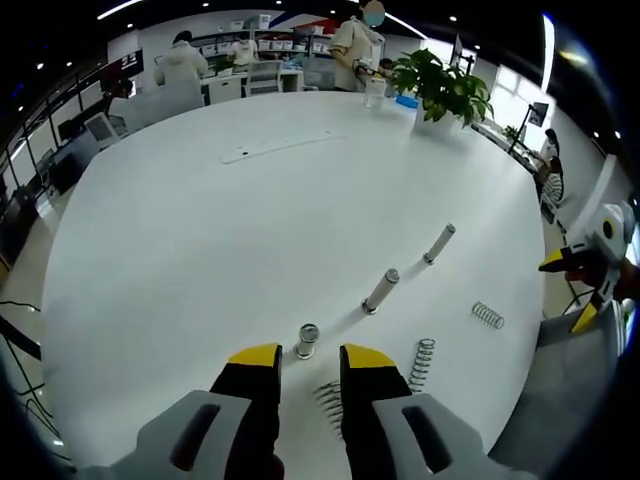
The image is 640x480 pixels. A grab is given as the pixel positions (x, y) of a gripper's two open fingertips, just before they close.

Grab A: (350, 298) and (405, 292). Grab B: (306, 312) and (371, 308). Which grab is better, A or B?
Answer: A

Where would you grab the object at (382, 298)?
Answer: [[372, 281], [386, 308]]

